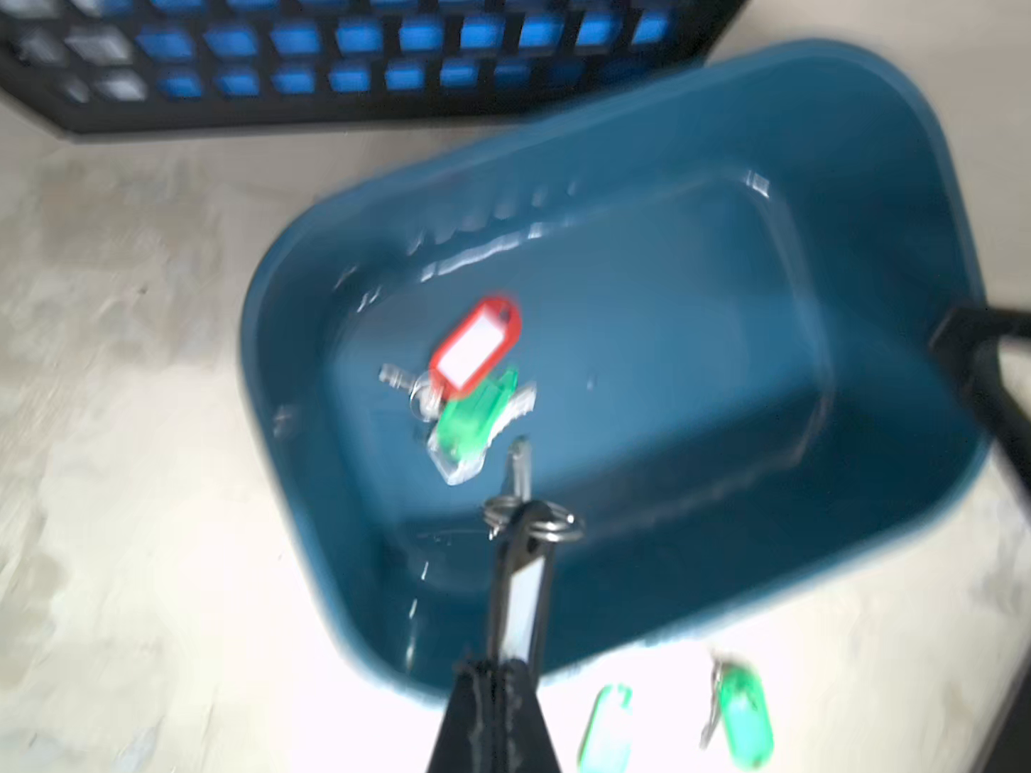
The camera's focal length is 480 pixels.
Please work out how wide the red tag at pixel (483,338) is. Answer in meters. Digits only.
0.022
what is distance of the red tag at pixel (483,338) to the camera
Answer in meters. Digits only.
0.204
